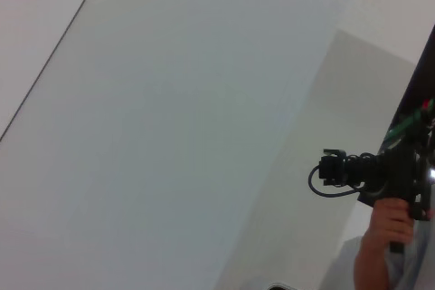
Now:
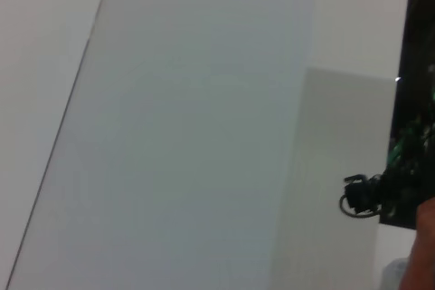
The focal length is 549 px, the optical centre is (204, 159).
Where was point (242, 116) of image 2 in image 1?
[262, 58]
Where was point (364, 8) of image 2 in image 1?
out of view
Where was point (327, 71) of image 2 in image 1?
[351, 38]
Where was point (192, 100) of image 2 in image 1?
[215, 28]
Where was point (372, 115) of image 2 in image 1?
[381, 94]
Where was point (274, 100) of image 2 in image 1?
[298, 50]
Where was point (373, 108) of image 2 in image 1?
[385, 88]
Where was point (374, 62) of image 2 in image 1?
[399, 42]
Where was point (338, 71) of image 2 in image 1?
[361, 41]
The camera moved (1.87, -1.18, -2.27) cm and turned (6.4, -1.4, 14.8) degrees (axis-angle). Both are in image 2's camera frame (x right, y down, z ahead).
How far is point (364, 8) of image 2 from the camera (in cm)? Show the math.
In image 1: out of view, so can't triangulate
Depth by eye ~ 210.8 cm
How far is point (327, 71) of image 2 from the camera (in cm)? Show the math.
In image 1: (351, 38)
Lens distortion: small
Without the rotation = (351, 38) rotated by (-6.4, 1.4, -14.8) degrees = (334, 65)
Disparity in x = 334 - 327 = 7 px, too small to triangulate
Depth by eye ~ 201.9 cm
